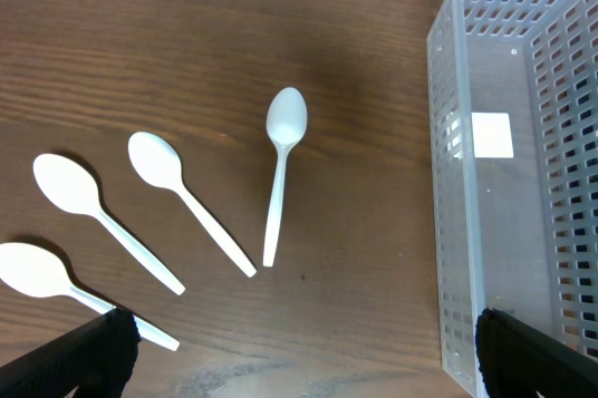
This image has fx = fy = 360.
Fingers closer to the white container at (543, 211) or the white spoon at (152, 154)?
A) the white container B) the white spoon
Answer: B
